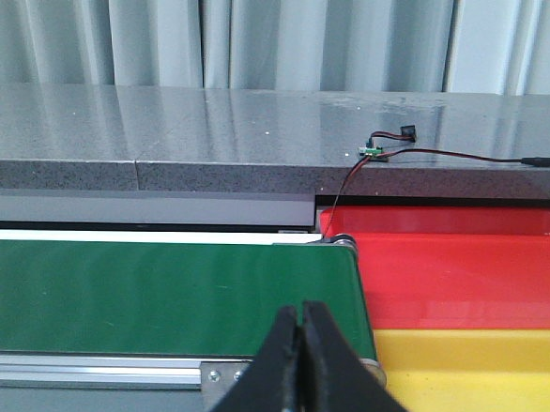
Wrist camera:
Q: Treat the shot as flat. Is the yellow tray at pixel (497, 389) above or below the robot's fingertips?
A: below
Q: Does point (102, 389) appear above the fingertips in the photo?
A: no
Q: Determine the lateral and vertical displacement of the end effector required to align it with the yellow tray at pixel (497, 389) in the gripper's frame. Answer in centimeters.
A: 14.8 centimeters right, then 17.8 centimeters down
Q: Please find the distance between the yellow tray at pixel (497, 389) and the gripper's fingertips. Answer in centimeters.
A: 29.8 centimeters
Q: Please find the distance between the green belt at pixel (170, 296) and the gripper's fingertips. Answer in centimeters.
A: 25.0 centimeters
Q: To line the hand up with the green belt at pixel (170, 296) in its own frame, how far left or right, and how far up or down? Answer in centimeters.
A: 9.9 centimeters left, then 10.7 centimeters down
